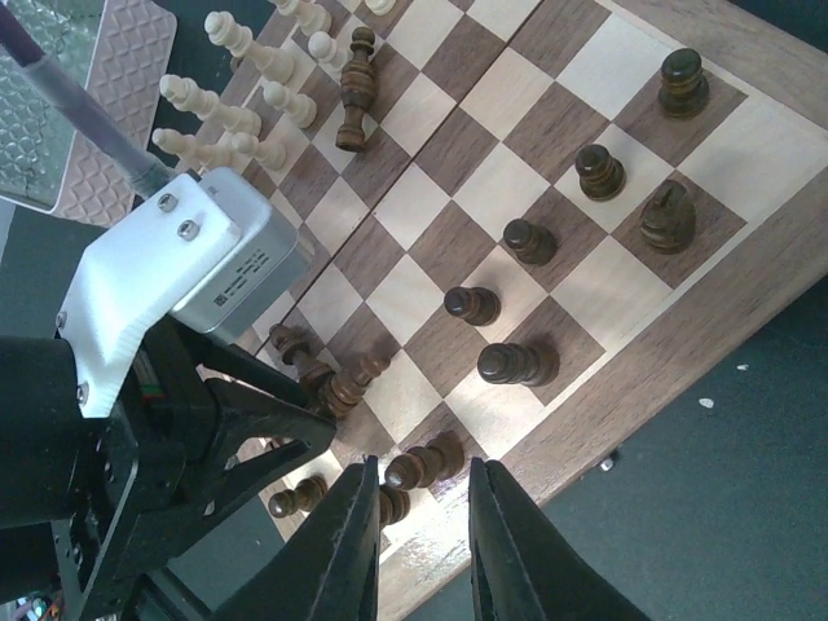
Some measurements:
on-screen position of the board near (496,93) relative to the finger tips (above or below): above
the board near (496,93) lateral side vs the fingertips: right
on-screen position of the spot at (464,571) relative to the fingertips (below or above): below
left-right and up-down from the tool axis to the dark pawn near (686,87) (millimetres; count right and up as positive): (+82, +66)
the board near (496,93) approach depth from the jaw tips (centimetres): 15.9
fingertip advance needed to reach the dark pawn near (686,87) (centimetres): 10.2
